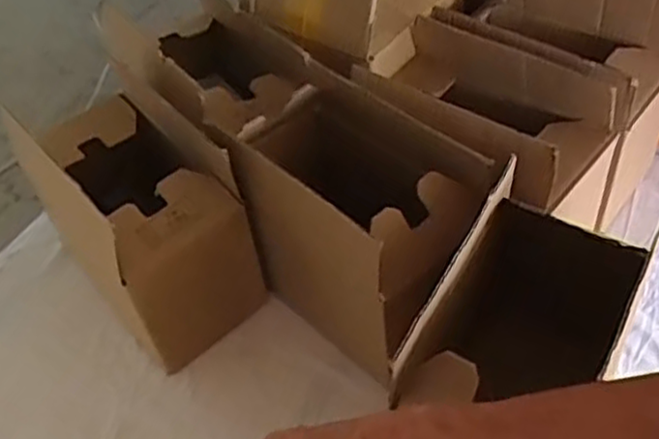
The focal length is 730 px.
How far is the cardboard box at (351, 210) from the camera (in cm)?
70.4
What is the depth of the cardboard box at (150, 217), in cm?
74.9
